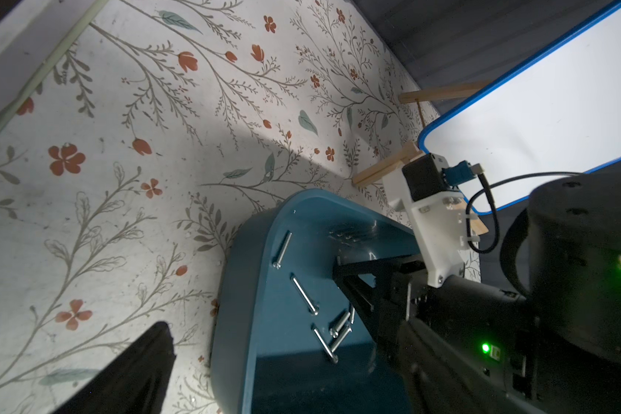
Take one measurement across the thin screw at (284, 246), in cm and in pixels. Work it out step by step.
True span: about 3.3 cm
Edges: (275, 268), (291, 232)
Span in pixels = sqrt((291 - 275)^2 + (268 - 232)^2) = 39 px
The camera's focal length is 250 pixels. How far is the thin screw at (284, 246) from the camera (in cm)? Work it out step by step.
Distance from the camera = focal length * true span / span in pixels = 250 * 3.3 / 39 = 21.2 cm
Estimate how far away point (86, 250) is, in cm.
13.7
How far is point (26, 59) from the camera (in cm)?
11.4
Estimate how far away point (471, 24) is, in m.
0.41
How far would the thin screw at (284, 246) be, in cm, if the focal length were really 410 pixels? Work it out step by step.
Distance from the camera = focal length * true span / span in pixels = 410 * 3.3 / 39 = 34.7 cm
